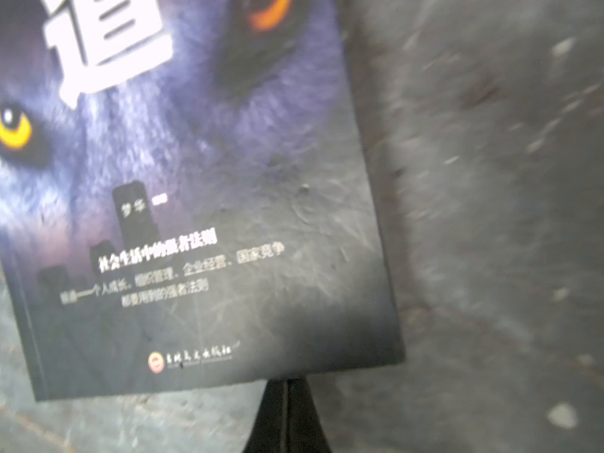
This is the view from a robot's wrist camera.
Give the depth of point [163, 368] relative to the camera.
87 mm or so.
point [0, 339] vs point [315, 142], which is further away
Point [0, 339] is deeper.
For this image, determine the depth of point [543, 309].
84 mm.
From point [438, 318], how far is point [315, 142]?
roughly 68 mm
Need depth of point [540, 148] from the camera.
Its depth is about 81 mm.
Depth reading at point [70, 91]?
The depth is 85 mm.
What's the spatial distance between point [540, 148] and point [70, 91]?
Somewhere around 156 mm.
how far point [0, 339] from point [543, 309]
~228 mm
